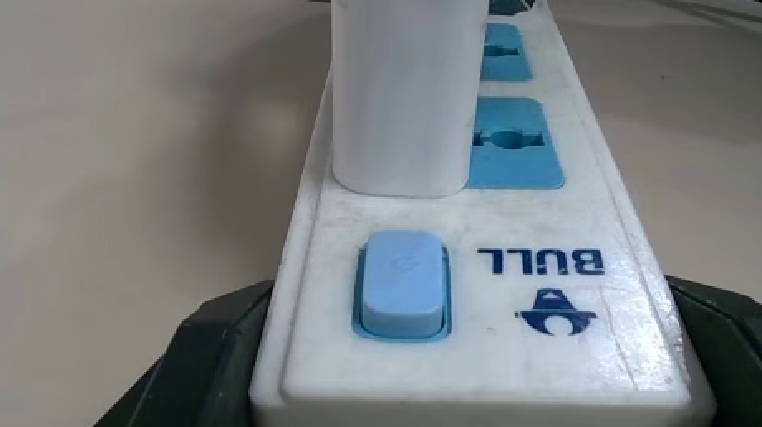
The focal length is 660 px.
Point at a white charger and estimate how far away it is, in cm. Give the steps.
Pixel: (405, 33)
Endpoints: (332, 23), (486, 23)
Apparent size = 486 - 332 = 154 px
Actual size ≈ 2.1 cm
Depth = focal length * actual size / apparent size = 660 * 2.1 / 154 = 9.0 cm
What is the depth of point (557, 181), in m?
0.11
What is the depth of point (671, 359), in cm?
7.9
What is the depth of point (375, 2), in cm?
8.2
